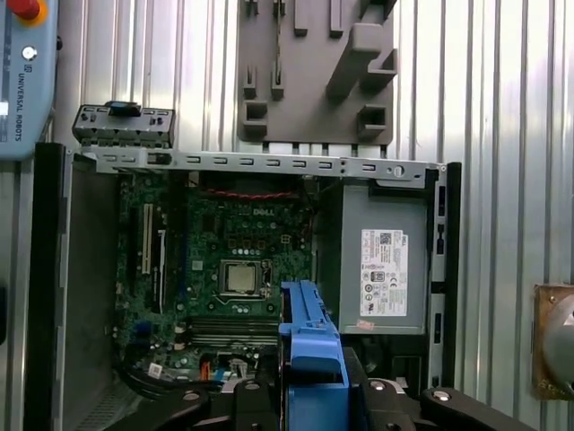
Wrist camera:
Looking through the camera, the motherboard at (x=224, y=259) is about 443 mm away.
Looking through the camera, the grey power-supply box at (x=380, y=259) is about 317 mm away.
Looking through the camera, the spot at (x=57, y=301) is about 289 mm away.
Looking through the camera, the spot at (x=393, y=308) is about 317 mm away.
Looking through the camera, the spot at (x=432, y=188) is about 312 mm away.
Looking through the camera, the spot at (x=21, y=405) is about 449 mm away.
